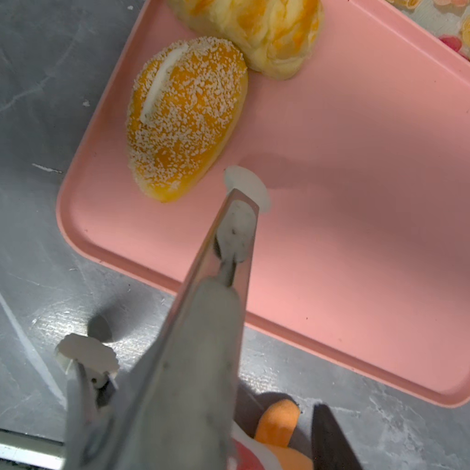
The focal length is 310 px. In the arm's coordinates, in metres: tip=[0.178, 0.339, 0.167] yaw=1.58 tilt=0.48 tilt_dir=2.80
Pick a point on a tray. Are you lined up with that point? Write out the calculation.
Tray: at (407, 163)
Where the gripper would land: (231, 306)
Error right in the image ≈ 0.154 m
Error up in the image ≈ 0.113 m
Image right, in the arm's axes = (cos(yaw), sin(yaw)) = (cos(1.58), sin(1.58)) = (-0.009, 1.000)
Image up, in the arm's axes = (-sin(yaw), cos(yaw)) = (-1.000, -0.009)
Move = error right * image right + error up * image up = 0.154 * (-0.009, 1.000) + 0.113 * (-1.000, -0.009) = (-0.114, 0.153) m
New position = tip + move = (0.178, 0.339) + (-0.114, 0.153) = (0.064, 0.492) m
Distance to move = sqrt((-0.114)^2 + 0.153^2) = 0.191 m
Lined up (within 0.02 m)? 0.191 >= 0.02, so no
